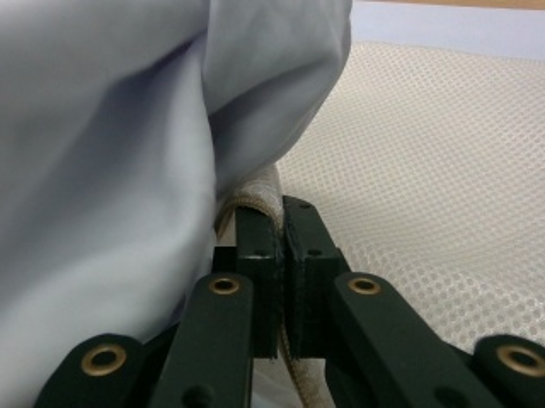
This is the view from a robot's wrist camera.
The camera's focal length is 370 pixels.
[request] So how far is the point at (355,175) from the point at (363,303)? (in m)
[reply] around 0.154 m
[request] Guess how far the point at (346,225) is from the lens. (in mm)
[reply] around 190 mm
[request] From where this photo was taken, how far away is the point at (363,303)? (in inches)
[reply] around 2.6 in
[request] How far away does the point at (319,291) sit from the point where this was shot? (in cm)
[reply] around 7.9 cm
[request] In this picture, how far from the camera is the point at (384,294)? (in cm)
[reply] around 6.9 cm
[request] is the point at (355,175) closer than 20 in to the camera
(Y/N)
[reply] Y
